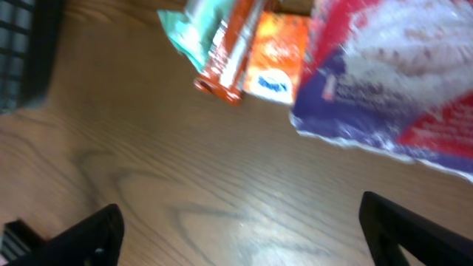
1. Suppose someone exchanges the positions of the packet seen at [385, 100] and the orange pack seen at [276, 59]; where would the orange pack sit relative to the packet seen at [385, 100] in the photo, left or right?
right
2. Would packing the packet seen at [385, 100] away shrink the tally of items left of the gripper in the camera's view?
no
